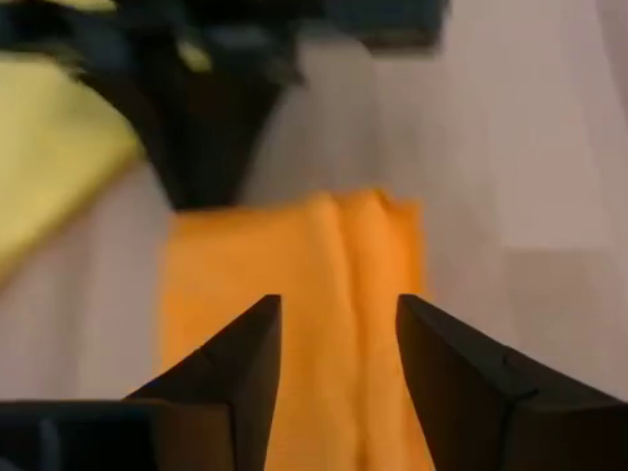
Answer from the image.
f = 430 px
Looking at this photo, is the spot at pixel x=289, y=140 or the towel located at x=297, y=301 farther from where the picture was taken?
the spot at pixel x=289, y=140
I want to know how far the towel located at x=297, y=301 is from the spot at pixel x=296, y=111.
9.3 cm
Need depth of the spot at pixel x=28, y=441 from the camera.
3.5 cm
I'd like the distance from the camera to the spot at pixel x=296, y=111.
20.5 cm
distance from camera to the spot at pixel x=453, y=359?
7.8 cm
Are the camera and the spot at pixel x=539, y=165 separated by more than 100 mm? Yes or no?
yes
